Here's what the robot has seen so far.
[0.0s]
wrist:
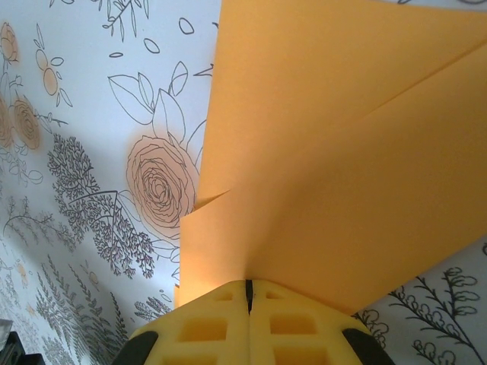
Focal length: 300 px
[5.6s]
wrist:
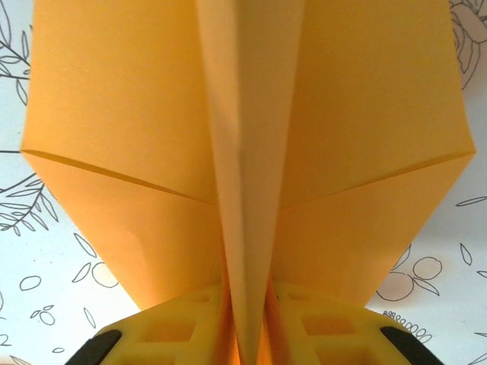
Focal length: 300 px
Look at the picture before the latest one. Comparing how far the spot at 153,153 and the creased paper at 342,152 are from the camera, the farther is the spot at 153,153.
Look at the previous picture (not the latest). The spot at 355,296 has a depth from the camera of seven centimetres.
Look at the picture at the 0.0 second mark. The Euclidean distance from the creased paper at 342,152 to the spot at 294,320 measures four centimetres.
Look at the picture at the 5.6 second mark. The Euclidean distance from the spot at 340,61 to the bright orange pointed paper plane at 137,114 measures five centimetres.
